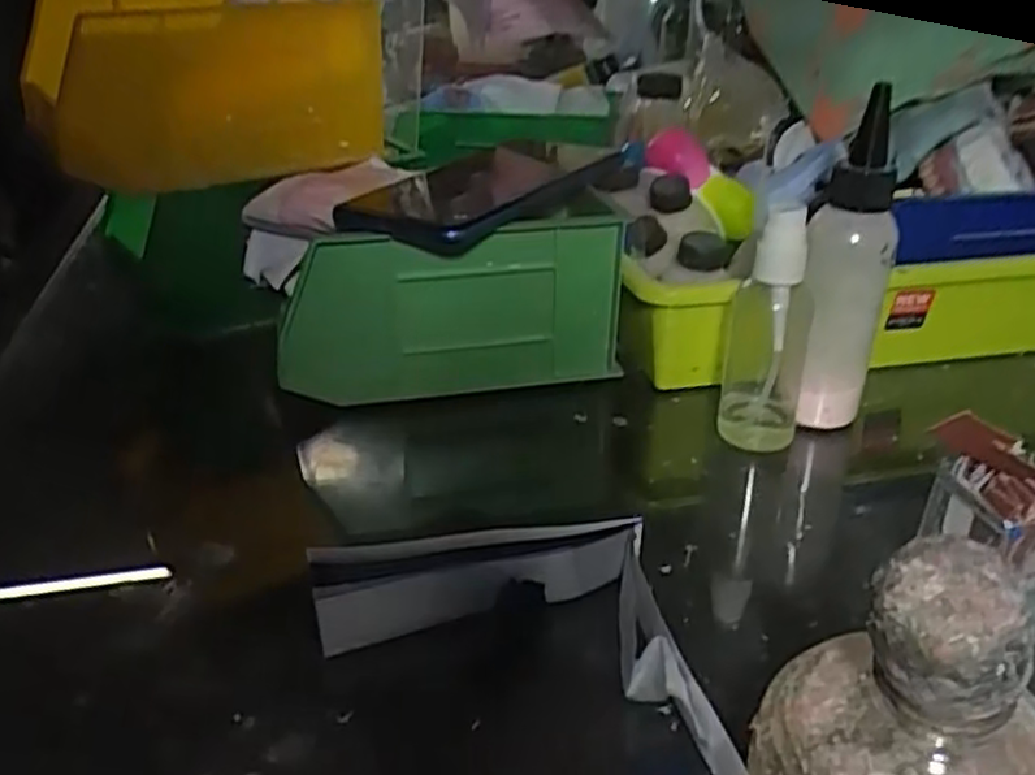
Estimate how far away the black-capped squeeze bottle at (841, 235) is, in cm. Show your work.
Edges: (876, 84), (850, 424)
True size ≈ 14.7 cm
Apparent size = √((876 − 850)² + (424 − 84)²) = 341 px
Focal length ≈ 900 px
Depth = focal length × true size / apparent size = 900 × 14.7 / 341 = 38.8 cm
